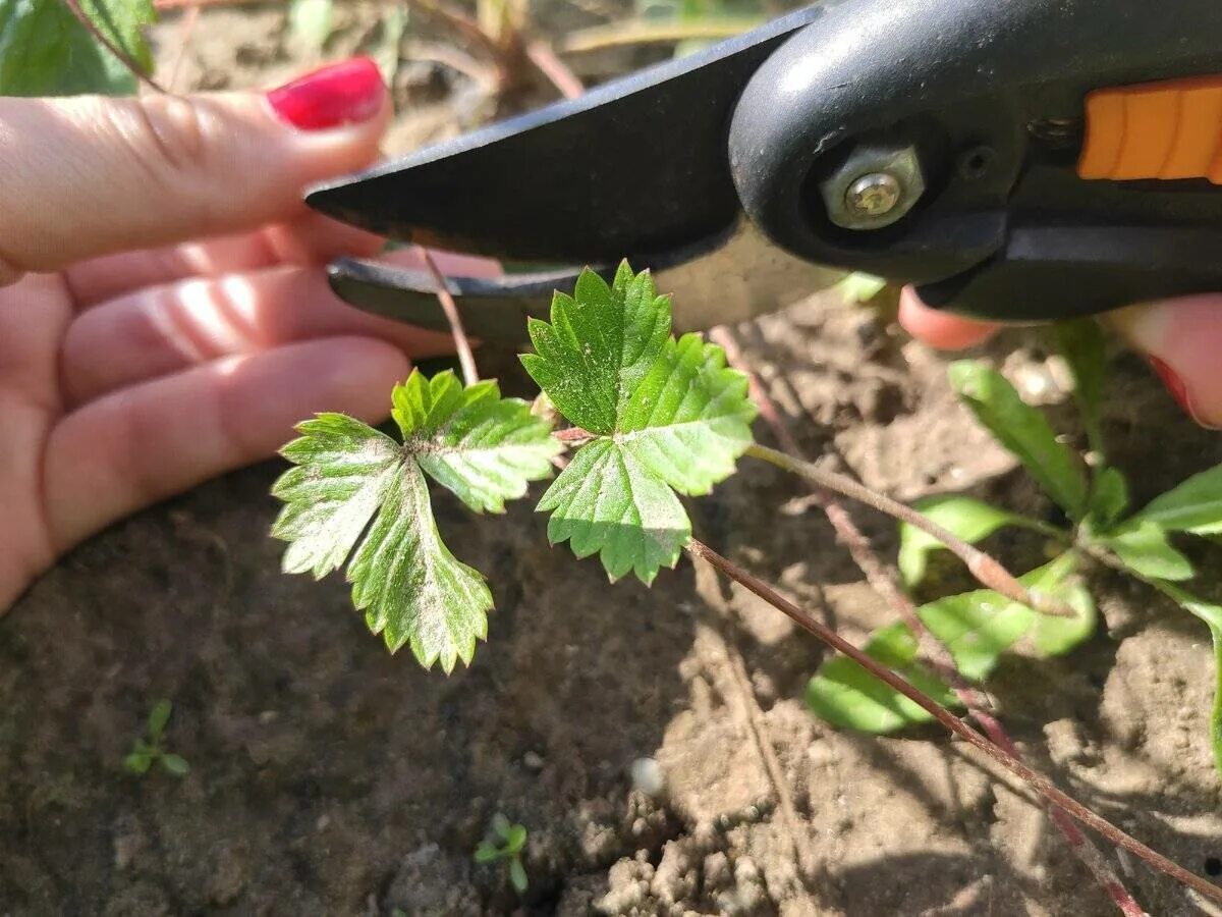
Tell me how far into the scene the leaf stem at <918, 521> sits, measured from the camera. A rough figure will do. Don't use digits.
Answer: six inches
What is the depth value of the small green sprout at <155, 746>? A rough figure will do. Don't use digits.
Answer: seven inches
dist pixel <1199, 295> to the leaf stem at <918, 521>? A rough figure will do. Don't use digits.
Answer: two inches
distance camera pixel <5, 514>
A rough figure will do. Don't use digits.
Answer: seven inches
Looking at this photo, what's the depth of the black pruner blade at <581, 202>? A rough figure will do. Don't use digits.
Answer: six inches
